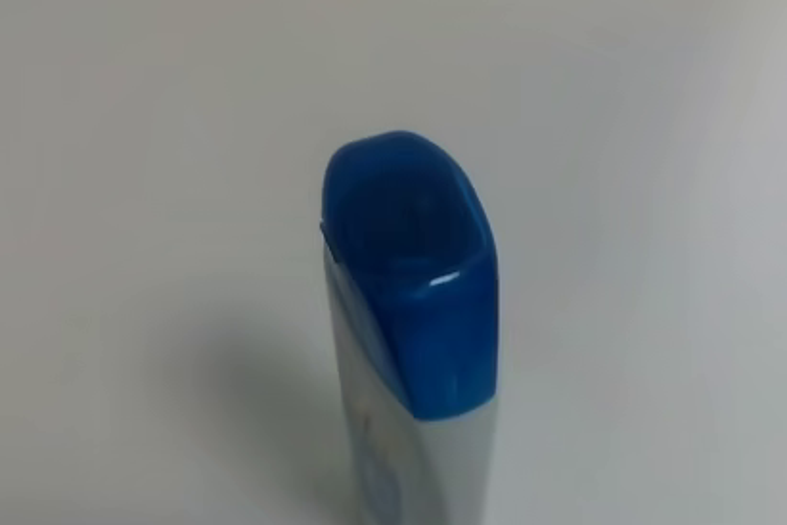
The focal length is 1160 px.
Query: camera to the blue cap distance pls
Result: 9.6 in.
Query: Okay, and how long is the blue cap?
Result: 2.5 in.
